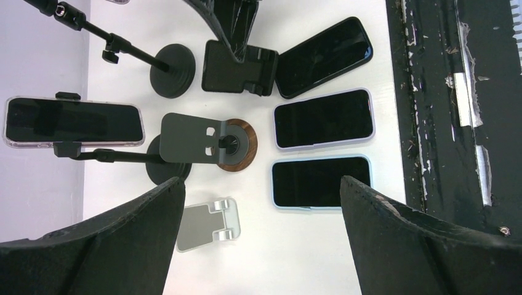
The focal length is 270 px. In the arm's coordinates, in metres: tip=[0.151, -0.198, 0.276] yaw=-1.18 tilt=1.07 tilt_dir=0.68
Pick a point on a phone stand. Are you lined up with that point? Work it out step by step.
Phone stand: pixel (231, 77)
Going straight down, the gripper lands at: (347, 179)
Gap right in the image ≈ -0.139 m
Gap up in the image ≈ 0.147 m
Image right, in the arm's axes = (cos(yaw), sin(yaw)) = (cos(-1.18), sin(-1.18)) = (0.381, -0.925)
Image up, in the arm's axes = (-sin(yaw), cos(yaw)) = (0.925, 0.381)
Move = gap right × image right + gap up × image up = -0.139 × (0.381, -0.925) + 0.147 × (0.925, 0.381) = (0.083, 0.185) m
Target = tip + move = (0.151, -0.198) + (0.083, 0.185) = (0.234, -0.013) m
Distance to move = √(0.083² + 0.185²) = 0.203 m
Lined up (within 0.02 m)? 0.203 ≥ 0.02, so no
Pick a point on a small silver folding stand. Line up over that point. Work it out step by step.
Small silver folding stand: pixel (209, 225)
Going straight down, the gripper lands at: (347, 179)
Gap right in the image ≈ -0.208 m
Gap up in the image ≈ -0.072 m
Image right, in the arm's axes = (cos(yaw), sin(yaw)) = (cos(-1.18), sin(-1.18)) = (0.381, -0.925)
Image up, in the arm's axes = (-sin(yaw), cos(yaw)) = (0.925, 0.381)
Move = gap right × image right + gap up × image up = -0.208 × (0.381, -0.925) + (-0.072) × (0.925, 0.381) = (-0.146, 0.165) m
Target = tip + move = (0.151, -0.198) + (-0.146, 0.165) = (0.005, -0.033) m
Distance to move = √((-0.146)² + 0.165²) = 0.220 m
Lined up before the move (within 0.02 m)? 0.220 ≥ 0.02, so no
